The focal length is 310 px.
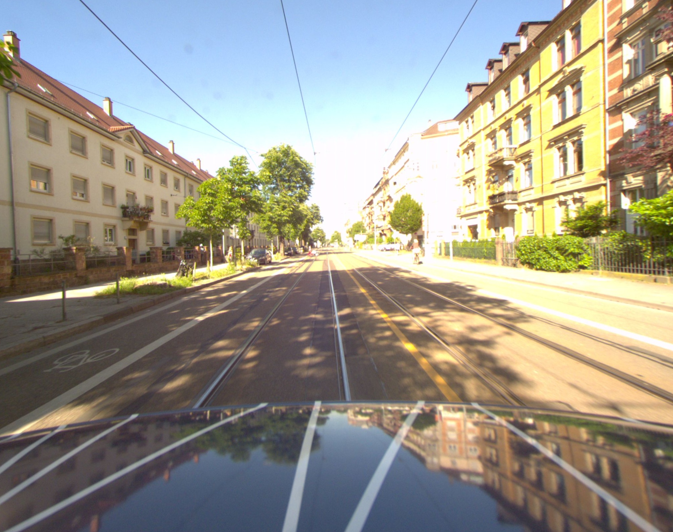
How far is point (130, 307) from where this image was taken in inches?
330

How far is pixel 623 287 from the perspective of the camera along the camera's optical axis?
950 centimetres

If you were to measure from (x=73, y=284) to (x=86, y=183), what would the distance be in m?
12.0

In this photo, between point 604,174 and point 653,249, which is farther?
point 604,174

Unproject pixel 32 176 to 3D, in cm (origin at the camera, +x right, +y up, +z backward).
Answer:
(-1716, 502, -1589)

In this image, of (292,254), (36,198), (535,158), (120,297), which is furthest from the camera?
(292,254)

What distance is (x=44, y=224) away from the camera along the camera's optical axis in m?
16.7

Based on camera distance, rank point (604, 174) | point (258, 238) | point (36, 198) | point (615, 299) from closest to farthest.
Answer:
point (615, 299)
point (36, 198)
point (604, 174)
point (258, 238)

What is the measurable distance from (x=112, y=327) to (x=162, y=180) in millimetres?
27454

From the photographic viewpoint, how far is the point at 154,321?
24.1ft

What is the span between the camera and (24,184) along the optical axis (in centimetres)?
1530

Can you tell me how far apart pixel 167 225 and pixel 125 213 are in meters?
6.74

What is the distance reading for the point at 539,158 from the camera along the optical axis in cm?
2297

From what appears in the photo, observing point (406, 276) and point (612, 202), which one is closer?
point (406, 276)

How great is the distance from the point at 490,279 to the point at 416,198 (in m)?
42.5

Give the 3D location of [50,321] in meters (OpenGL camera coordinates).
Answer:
(-6.79, -1.31, -6.89)

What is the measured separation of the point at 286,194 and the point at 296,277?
26.1 metres

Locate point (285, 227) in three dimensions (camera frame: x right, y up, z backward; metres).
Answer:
(-6.98, 5.21, -40.67)

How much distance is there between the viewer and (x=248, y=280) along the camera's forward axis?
15.7 meters

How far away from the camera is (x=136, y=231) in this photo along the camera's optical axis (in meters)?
25.1

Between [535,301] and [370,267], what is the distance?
12.4m

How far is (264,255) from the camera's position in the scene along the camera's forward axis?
2663 cm

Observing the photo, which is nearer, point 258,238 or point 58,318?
point 58,318
